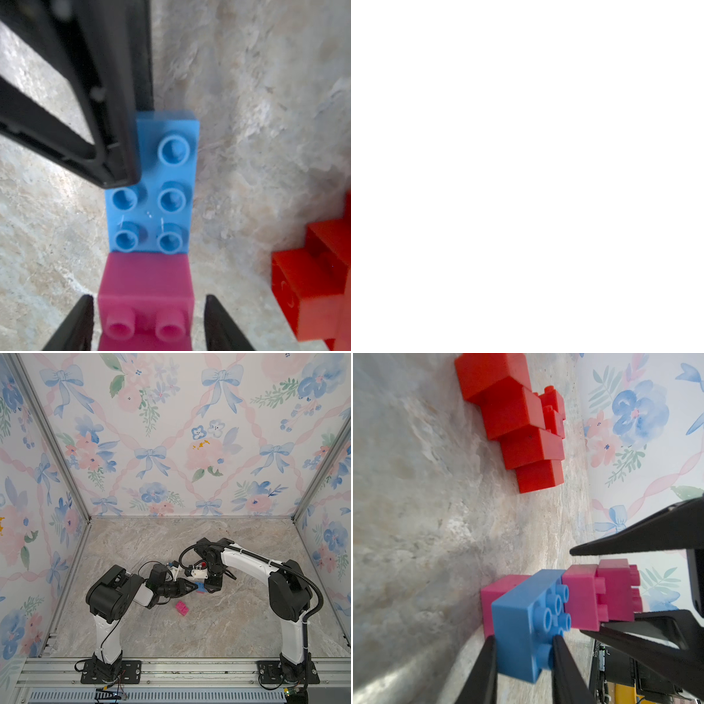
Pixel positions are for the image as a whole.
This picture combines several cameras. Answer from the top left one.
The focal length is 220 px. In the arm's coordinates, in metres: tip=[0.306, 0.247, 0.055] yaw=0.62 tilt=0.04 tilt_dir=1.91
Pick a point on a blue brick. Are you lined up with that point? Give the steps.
Blue brick: pixel (172, 174)
Going straight down, the gripper lands at: (154, 239)
Offset right in the image ≈ 0.005 m
Offset up in the image ≈ 0.058 m
Image right, in the arm's axes = (cos(yaw), sin(yaw)) = (cos(0.62), sin(0.62)) = (0.814, 0.581)
Image up, in the arm's axes = (-sin(yaw), cos(yaw)) = (-0.581, 0.814)
Move = offset right * image right + offset up * image up = 0.005 * (0.814, 0.581) + 0.058 * (-0.581, 0.814) = (-0.030, 0.050) m
New position = tip + move = (0.306, 0.247) + (-0.030, 0.050) = (0.276, 0.297) m
Length of the move = sqrt((-0.030)^2 + 0.050^2) = 0.058 m
Lined up (within 0.02 m)? 0.058 >= 0.02, so no
